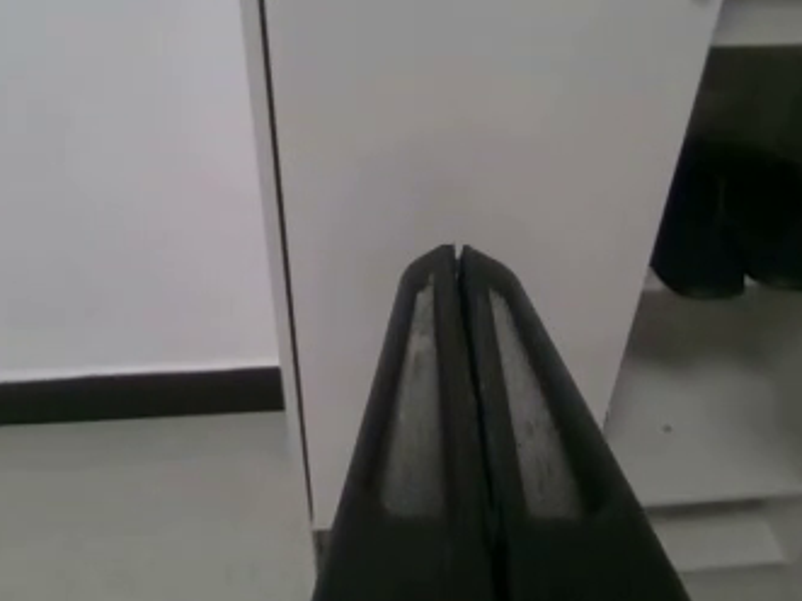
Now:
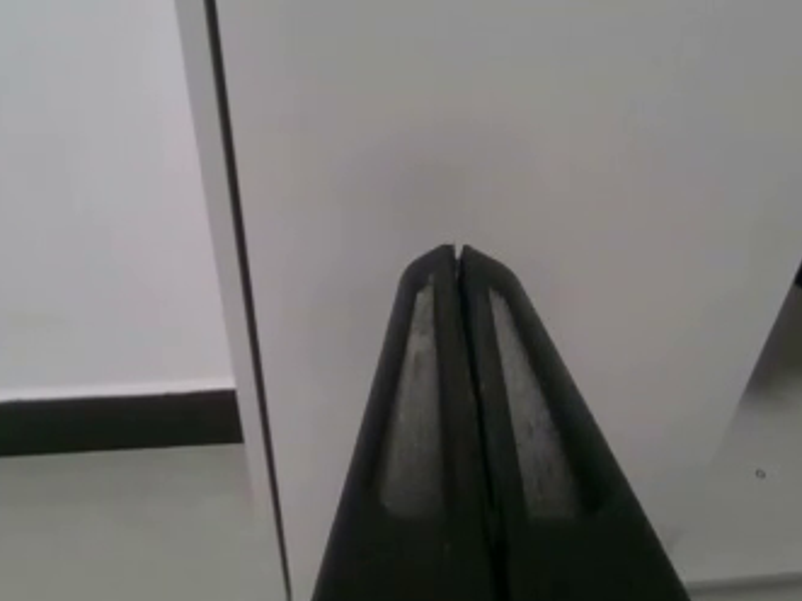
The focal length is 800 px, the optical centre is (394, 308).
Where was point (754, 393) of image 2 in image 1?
[659, 365]
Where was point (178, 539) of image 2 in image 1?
[222, 483]
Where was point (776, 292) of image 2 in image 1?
[636, 291]
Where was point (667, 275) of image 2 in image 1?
[562, 280]
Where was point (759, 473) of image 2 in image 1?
[666, 428]
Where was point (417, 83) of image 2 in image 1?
[401, 171]
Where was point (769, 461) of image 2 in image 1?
[674, 419]
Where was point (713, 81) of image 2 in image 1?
[576, 167]
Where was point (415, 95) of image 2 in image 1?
[400, 178]
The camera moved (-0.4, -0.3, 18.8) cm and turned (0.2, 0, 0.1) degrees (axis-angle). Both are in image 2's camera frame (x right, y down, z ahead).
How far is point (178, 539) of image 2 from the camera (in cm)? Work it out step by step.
Match in image 1: (222, 483)
Lens distortion: small
With the camera's turn undone = (222, 483) rotated by (-0.2, 0, -0.1) degrees = (222, 486)
Shift in y = 486 - 539 = -53 px
Pixels from centre = 486 - 308 = 178 px
Depth = (focal length · move down - pixels from centre · move ahead) / shift = (800 · (-0.3) - 178 · 18.8) / (-53) = (-240 - 3346.4) / (-53) = -3586.4 / (-53) = 67.7 cm
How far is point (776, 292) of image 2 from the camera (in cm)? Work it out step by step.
Match in image 1: (636, 291)
Lens distortion: small
With the camera's turn undone = (636, 291) rotated by (-0.2, 0, -0.1) degrees = (636, 293)
Shift in x = 636 - 776 = -140 px
Pixels from centre = 636 - 394 = 242 px
Depth = (focal length · move right - pixels from centre · move ahead) / shift = (800 · (-0.4) - 242 · 18.8) / (-140) = (-320 - 4549.6) / (-140) = -4869.6 / (-140) = 34.8 cm
